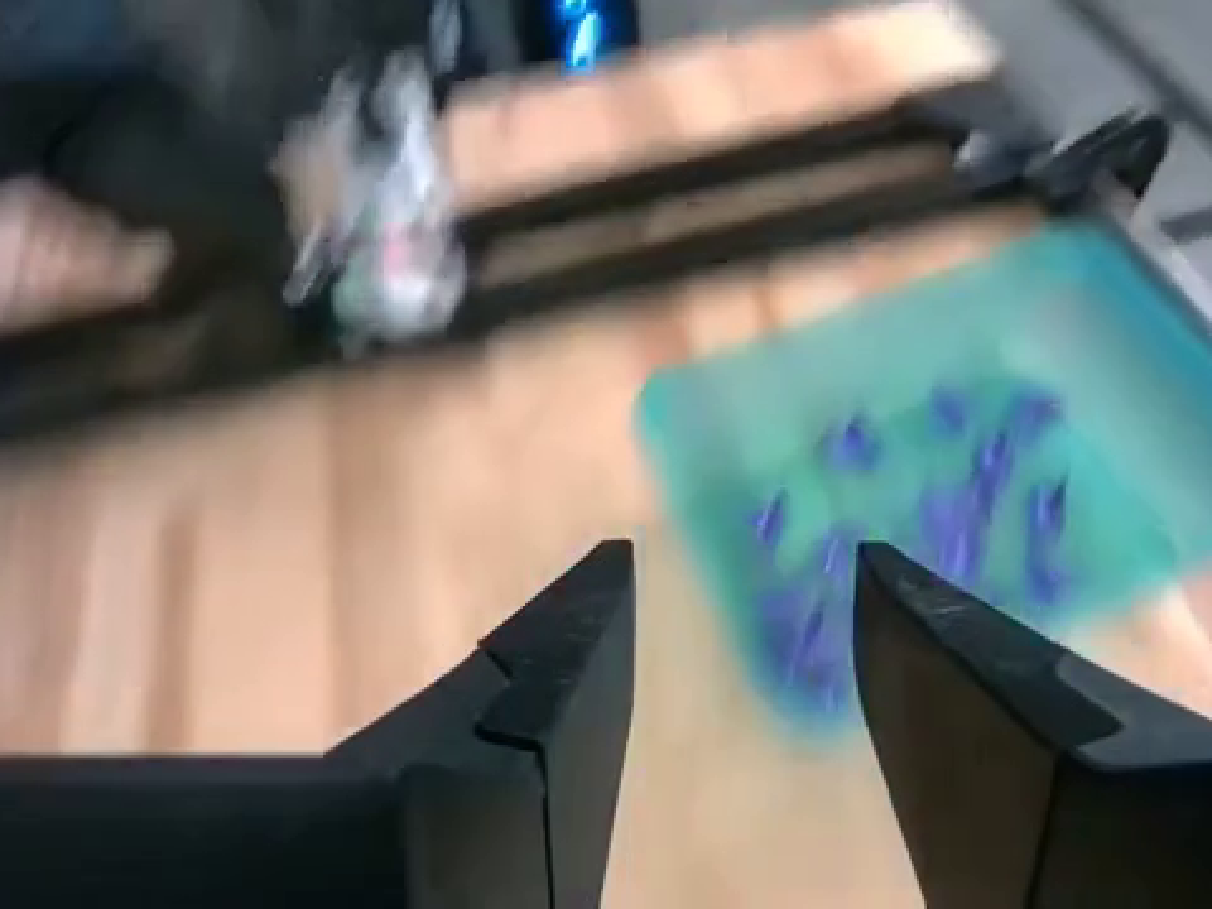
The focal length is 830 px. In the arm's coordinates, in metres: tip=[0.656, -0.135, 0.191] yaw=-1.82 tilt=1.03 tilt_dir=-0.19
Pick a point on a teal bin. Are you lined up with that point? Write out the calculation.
Teal bin: at (991, 481)
Going straight down, the gripper lands at: (773, 879)
Error right in the image ~ 0.093 m
Error up in the image ~ 0.137 m
Image right, in the arm's axes = (cos(yaw), sin(yaw)) = (cos(-1.82), sin(-1.82)) = (-0.247, -0.969)
Image up, in the arm's axes = (-sin(yaw), cos(yaw)) = (0.969, -0.247)
Move = error right * image right + error up * image up = 0.093 * (-0.247, -0.969) + 0.137 * (0.969, -0.247) = (0.110, -0.124) m
New position = tip + move = (0.656, -0.135) + (0.110, -0.124) = (0.766, -0.259) m
Length of the move = sqrt(0.110**2 + (-0.124)**2) = 0.166 m
Lined up (within 0.02 m)? 0.166 >= 0.02, so no
